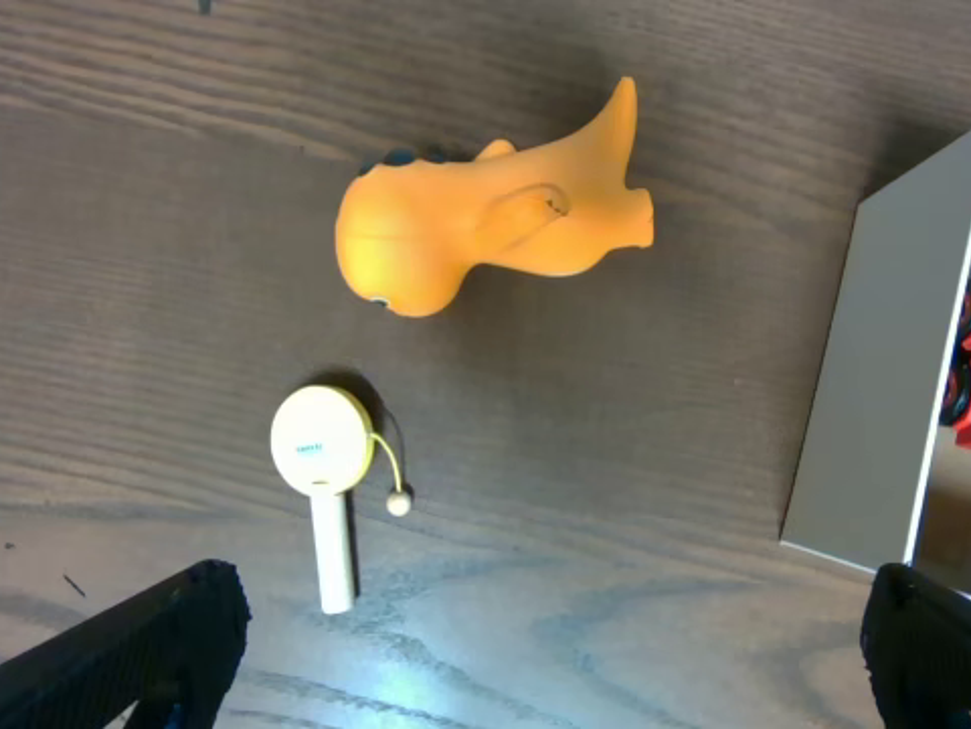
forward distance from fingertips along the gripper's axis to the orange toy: 18.9 cm
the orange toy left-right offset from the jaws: left by 0.6 cm
